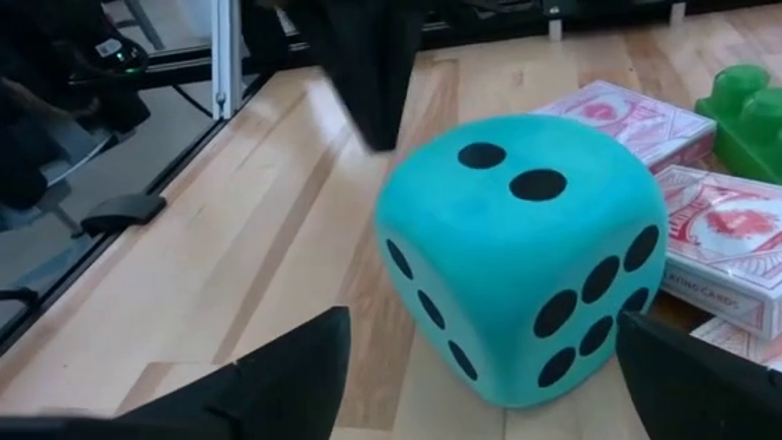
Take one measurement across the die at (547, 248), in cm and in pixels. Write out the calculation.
Actual size ≈ 10.2 cm
Opposite edges: (471, 122), (611, 355)
Size in the image = √((611 - 471)² + (355 - 122)²) = 272 px
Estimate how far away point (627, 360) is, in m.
0.101
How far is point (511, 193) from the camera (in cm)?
13.7
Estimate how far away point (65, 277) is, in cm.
28.9
